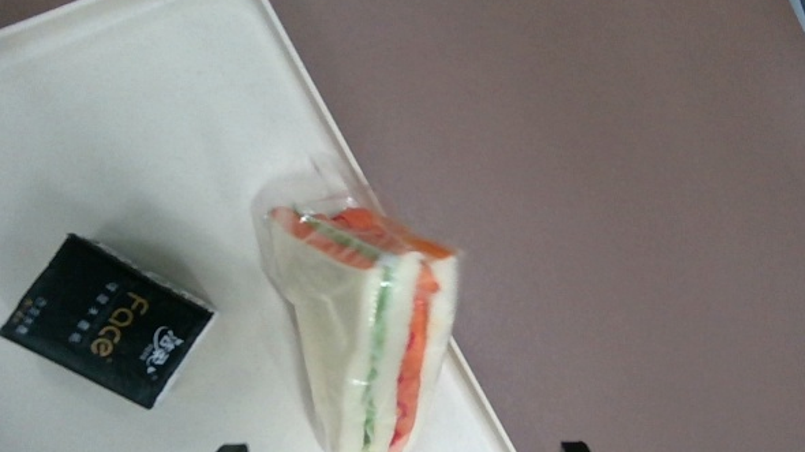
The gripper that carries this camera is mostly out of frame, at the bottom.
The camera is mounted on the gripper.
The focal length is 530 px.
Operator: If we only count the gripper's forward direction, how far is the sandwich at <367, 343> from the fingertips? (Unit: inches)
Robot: Around 2.5in forward.
